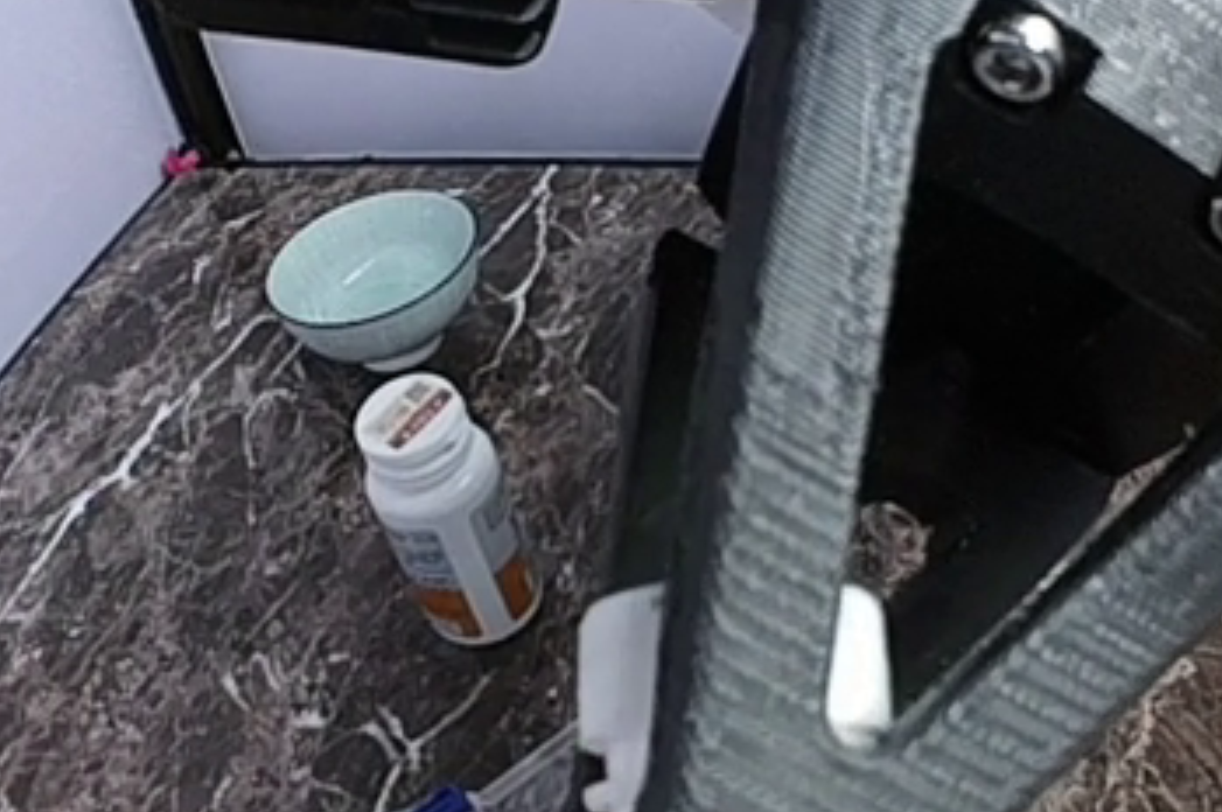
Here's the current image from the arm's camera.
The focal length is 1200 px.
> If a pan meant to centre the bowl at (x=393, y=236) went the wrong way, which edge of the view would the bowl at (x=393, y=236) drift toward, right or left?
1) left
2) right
1)
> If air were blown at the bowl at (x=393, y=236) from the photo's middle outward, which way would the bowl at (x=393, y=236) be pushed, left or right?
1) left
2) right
1)
